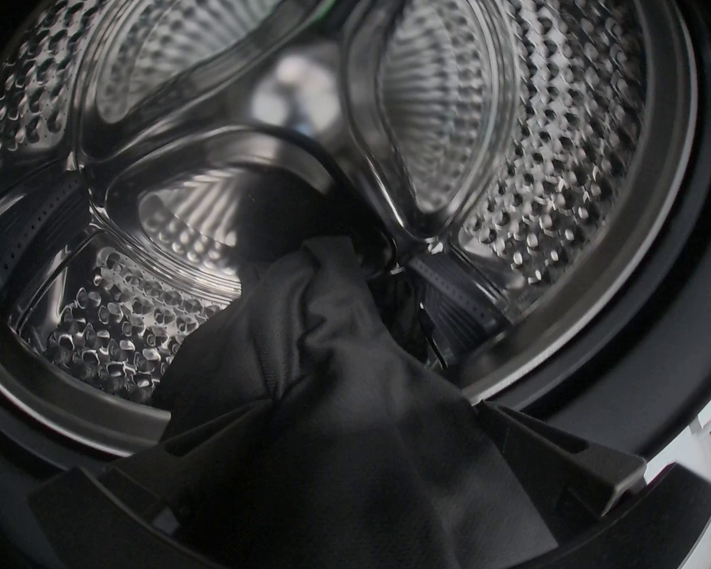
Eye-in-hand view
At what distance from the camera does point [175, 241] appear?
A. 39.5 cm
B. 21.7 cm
B. 21.7 cm

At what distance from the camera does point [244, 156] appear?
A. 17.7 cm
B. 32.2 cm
A. 17.7 cm

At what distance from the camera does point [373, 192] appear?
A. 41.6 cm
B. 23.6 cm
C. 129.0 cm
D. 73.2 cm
B. 23.6 cm

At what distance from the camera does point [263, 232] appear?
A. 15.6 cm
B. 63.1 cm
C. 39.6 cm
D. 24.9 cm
D. 24.9 cm

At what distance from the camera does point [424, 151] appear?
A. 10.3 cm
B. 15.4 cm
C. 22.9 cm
C. 22.9 cm

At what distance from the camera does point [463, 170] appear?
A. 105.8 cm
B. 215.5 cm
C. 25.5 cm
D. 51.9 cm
C. 25.5 cm

